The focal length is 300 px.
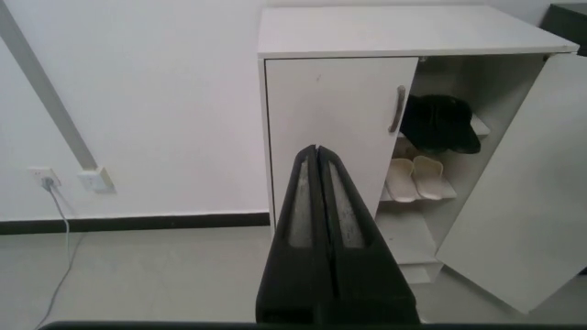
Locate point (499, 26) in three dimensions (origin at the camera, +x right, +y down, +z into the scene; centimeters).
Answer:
(35.5, -24.6, 51.4)

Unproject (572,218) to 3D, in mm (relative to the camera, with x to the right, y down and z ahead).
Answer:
(522, 91, 560)

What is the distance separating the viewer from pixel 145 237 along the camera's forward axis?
103.3 cm

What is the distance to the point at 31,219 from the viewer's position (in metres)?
1.01

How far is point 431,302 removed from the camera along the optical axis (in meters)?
0.90

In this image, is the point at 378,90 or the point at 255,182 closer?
the point at 378,90

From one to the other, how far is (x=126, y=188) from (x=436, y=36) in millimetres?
910

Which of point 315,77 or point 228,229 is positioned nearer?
point 315,77

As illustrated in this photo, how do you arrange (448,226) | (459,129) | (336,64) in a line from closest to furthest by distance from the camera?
(336,64) < (459,129) < (448,226)

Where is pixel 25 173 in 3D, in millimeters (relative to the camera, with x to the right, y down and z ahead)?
(-780, 11, 879)

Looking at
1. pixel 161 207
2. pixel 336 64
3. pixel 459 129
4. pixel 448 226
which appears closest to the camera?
pixel 336 64

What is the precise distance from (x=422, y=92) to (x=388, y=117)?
1.073ft

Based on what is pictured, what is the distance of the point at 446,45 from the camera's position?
1.442 feet

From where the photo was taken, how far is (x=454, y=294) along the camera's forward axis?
0.91 m

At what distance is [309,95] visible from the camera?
0.46 meters

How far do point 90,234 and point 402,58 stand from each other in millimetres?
1121

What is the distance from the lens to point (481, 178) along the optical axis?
625mm

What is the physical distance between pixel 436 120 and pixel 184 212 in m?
0.80

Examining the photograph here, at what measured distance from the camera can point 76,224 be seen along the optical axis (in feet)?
3.35

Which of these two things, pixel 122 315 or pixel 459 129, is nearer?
pixel 459 129

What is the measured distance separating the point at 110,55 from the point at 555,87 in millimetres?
852

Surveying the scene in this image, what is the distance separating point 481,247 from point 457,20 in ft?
1.69

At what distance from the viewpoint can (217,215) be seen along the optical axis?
1.02 meters
